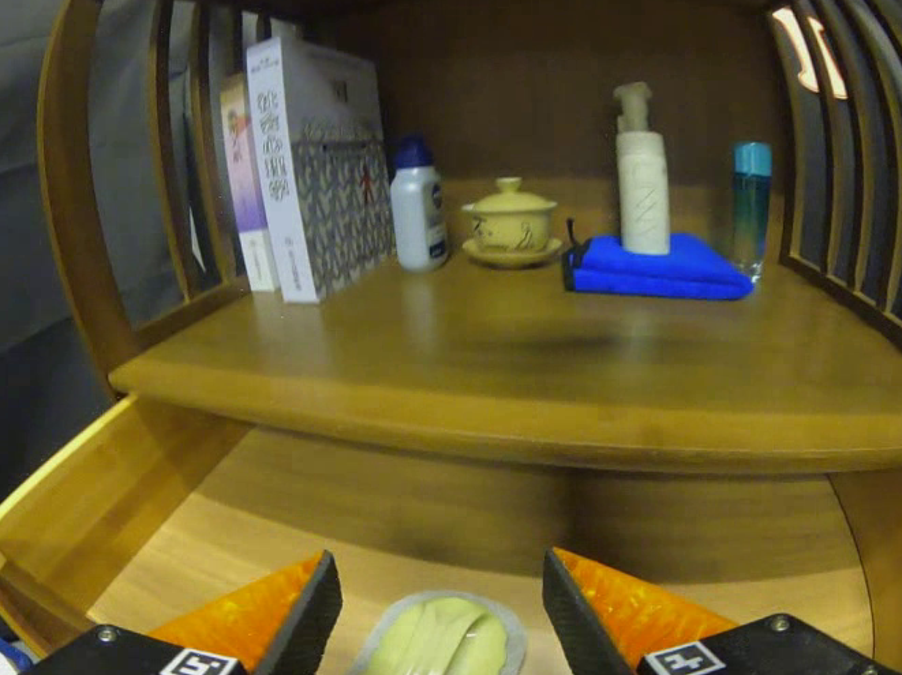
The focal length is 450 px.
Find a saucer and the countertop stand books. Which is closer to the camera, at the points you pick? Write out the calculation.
Saucer: pixel (513, 259), depth ≈ 35.4 cm
Countertop stand books: pixel (314, 171), depth ≈ 29.7 cm
Comparison: 29.7 < 35.4
Closer to the camera: countertop stand books
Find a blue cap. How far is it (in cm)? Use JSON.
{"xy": [412, 154], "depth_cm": 32.5}
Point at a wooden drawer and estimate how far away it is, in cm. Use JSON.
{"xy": [96, 503], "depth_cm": 21.0}
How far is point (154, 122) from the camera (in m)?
0.237
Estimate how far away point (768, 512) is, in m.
0.220
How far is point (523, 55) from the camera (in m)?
0.338
